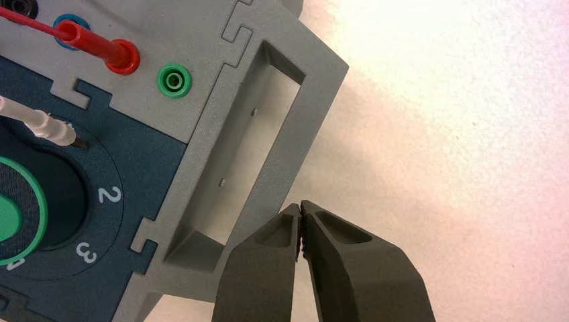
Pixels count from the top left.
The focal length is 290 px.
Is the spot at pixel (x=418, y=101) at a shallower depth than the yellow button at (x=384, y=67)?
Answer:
yellow button not visible
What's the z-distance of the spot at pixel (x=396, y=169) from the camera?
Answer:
20.8 centimetres
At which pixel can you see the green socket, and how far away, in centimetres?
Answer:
(x=174, y=80), 12.5 centimetres
